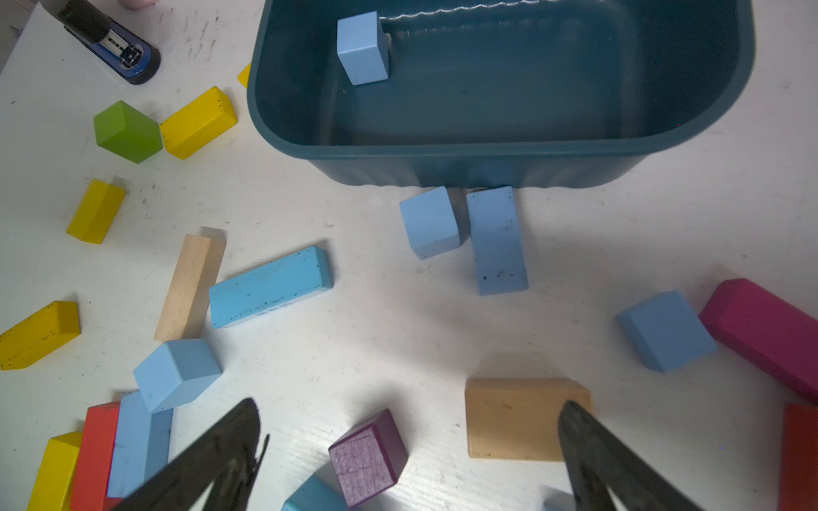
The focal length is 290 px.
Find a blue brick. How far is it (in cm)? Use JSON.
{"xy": [294, 277], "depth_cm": 19.4}
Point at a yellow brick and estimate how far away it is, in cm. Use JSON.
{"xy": [205, 118], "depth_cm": 24.0}
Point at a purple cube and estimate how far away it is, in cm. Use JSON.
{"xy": [367, 455], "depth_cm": 14.9}
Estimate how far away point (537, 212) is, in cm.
18.6
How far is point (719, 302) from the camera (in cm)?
15.1
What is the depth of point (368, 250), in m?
0.203
